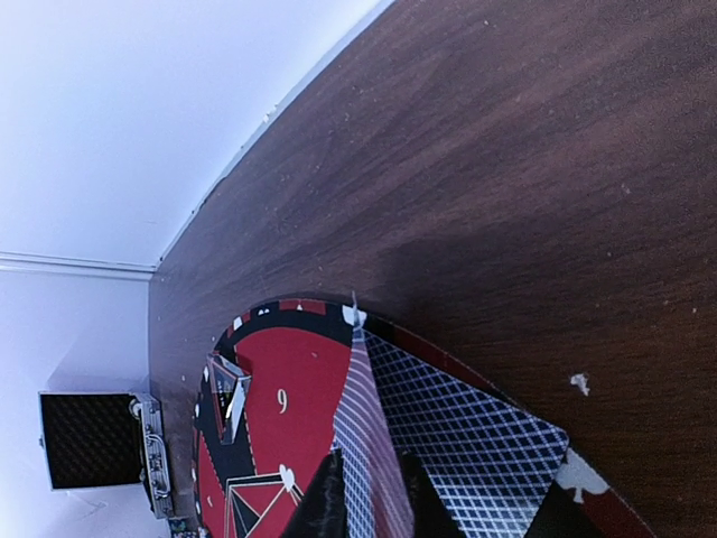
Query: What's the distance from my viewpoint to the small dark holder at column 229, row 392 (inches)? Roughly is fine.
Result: I'd estimate 9 in.
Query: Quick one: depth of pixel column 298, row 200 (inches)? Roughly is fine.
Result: Roughly 8 in.
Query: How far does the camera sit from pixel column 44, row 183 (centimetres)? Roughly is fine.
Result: It's roughly 32 cm from the lens.
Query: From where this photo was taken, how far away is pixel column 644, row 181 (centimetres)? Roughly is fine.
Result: Approximately 7 cm.
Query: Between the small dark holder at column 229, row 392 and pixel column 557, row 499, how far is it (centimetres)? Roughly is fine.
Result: 21 cm or so.
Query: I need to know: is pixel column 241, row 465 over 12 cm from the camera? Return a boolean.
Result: true
